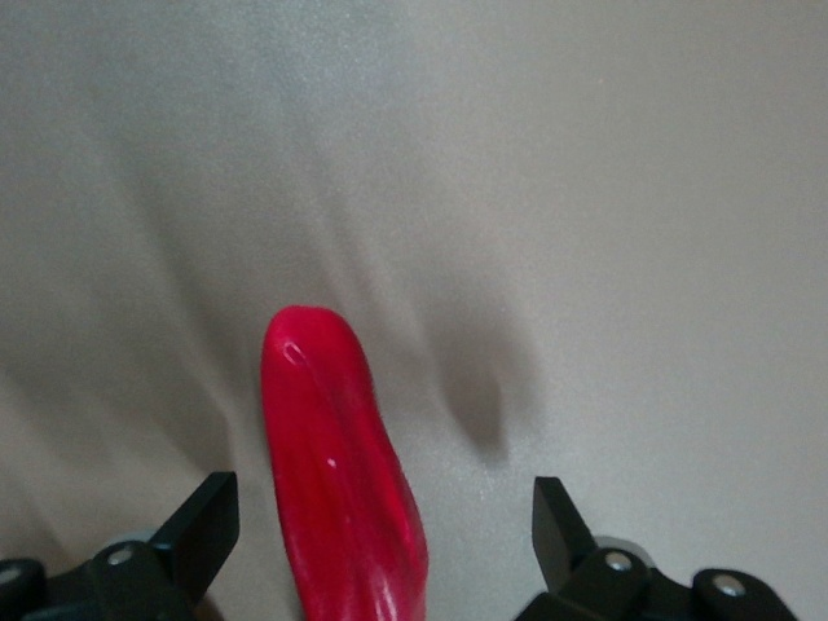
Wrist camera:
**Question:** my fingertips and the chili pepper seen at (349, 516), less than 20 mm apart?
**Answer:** no

